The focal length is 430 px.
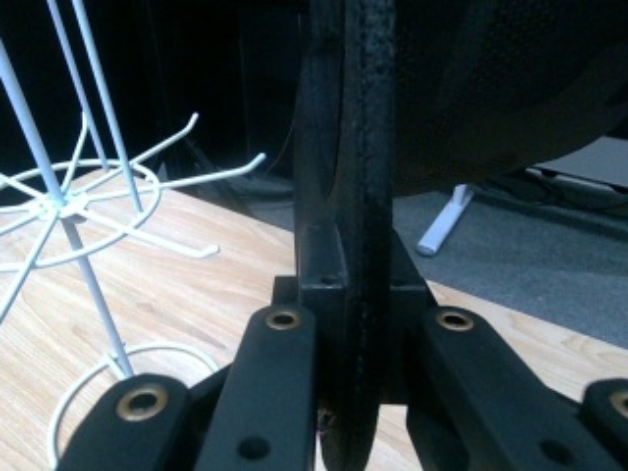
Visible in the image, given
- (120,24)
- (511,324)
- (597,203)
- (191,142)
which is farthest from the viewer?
(597,203)

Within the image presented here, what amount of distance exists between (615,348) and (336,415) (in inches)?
17.36

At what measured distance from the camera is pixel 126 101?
144.9 cm

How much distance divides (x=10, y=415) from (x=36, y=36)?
0.992 meters

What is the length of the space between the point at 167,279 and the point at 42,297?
131 mm

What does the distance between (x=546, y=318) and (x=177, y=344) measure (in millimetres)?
1302

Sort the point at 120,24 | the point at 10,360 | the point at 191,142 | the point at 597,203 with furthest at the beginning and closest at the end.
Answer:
the point at 597,203 → the point at 191,142 → the point at 120,24 → the point at 10,360

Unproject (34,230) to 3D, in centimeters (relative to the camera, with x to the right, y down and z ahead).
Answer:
(-36.7, -0.6, 54.5)

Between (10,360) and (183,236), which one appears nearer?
(10,360)

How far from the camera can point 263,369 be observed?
6.3cm

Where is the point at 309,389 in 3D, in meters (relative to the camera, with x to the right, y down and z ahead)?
(-0.001, 0.022, 0.059)

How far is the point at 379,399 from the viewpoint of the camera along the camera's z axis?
0.250 feet

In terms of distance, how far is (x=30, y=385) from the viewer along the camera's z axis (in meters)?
0.356

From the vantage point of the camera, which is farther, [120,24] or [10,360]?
[120,24]

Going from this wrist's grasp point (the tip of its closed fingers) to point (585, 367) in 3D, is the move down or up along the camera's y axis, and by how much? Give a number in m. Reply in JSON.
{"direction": "down", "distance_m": 0.113}

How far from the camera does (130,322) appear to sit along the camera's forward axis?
420 mm

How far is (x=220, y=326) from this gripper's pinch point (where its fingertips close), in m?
0.333

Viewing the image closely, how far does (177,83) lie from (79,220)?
1520mm

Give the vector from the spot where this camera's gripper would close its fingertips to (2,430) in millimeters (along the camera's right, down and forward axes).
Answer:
(-249, 145, 210)

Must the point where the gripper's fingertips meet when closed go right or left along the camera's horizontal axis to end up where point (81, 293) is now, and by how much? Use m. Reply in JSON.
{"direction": "left", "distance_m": 0.257}

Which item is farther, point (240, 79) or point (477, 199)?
point (477, 199)

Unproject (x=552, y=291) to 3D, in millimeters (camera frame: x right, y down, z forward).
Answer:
(810, 191, 1466)

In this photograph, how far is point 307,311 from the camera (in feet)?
0.257

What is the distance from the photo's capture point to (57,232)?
0.541m

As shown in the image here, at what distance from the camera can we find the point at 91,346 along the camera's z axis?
39.4cm

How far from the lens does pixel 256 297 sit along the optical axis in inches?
17.91

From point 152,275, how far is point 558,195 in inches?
79.48
